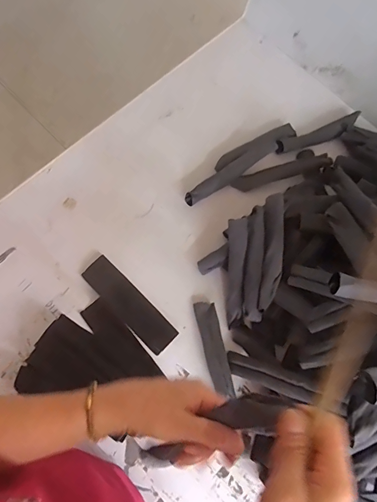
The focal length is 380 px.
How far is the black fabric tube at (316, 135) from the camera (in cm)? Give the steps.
Opposite edges: (276, 150), (355, 121)
Physical size ≈ 16.5 cm
Size in the image = √((355 − 276)² + (150 − 121)²) = 84 px
Distance from the camera = focal length × physical size ÷ size in the image = 380 × 16.5 ÷ 84 = 74.6 cm
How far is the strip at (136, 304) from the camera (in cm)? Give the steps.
Opposite edges: (90, 264), (168, 345)
Physical size ≈ 19.2 cm
Size in the image = √((168 − 90)² + (345 − 264)²) = 112 px
Distance from the camera = focal length × physical size ÷ size in the image = 380 × 19.2 ÷ 112 = 65.1 cm
